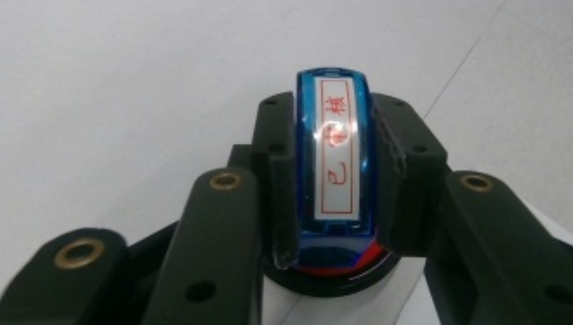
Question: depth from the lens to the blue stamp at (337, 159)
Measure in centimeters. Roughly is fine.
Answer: Around 10 cm

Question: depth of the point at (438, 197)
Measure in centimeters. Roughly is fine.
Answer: Around 9 cm

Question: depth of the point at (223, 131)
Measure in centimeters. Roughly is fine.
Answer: Around 16 cm

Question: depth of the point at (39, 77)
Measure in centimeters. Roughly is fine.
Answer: Around 17 cm

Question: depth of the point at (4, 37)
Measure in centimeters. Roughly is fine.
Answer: Around 18 cm

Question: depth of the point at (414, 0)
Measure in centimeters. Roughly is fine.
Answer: Around 20 cm

